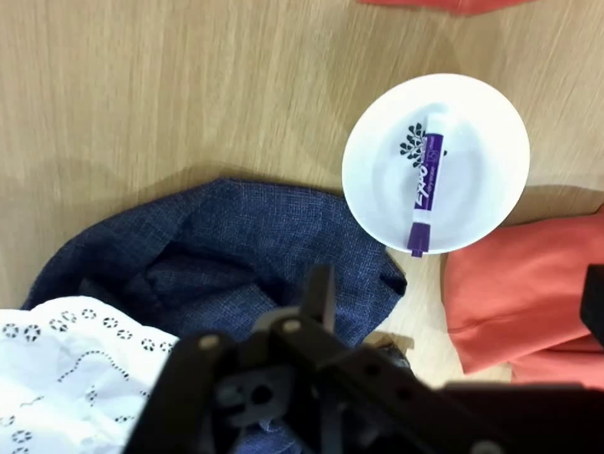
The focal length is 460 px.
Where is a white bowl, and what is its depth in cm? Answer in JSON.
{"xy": [489, 170], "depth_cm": 39.3}
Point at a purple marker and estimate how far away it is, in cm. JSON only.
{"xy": [429, 173], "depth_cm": 36.6}
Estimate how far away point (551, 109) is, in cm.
40.6
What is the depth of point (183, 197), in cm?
39.6
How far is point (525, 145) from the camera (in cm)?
35.5
